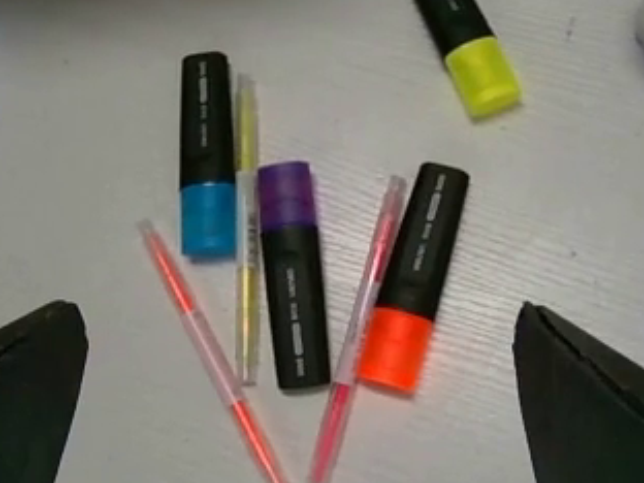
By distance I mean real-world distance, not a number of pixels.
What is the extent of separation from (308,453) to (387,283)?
0.272ft

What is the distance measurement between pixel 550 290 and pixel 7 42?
1.034 ft

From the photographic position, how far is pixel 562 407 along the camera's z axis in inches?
4.75

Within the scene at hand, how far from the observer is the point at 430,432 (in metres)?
0.356

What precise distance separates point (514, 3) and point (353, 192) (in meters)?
0.128

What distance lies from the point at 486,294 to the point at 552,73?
11.5 cm

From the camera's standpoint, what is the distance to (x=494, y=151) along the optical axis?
0.385 meters

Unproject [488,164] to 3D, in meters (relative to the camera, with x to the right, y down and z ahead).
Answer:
(0.079, -0.037, 0.384)

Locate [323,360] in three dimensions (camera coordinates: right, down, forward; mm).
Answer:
(1, 53, 362)

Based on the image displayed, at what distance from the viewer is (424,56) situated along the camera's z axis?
0.404m

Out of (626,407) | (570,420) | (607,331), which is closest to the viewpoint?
(626,407)

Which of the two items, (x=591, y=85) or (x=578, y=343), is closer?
(x=578, y=343)

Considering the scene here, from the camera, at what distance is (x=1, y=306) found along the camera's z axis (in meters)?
0.402

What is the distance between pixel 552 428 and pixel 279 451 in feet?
0.823

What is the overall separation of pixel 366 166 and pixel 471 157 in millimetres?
51

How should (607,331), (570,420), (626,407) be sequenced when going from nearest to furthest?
(626,407) → (570,420) → (607,331)

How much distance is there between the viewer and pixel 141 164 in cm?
41.1

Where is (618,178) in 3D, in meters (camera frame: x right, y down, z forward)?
(0.138, -0.029, 0.373)

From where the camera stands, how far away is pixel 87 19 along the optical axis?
0.439 m

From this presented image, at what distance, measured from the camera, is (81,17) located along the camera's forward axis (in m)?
0.440

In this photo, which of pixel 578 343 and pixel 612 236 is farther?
pixel 612 236

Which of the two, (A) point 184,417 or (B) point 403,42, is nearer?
(A) point 184,417

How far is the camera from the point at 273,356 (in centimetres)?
37.0
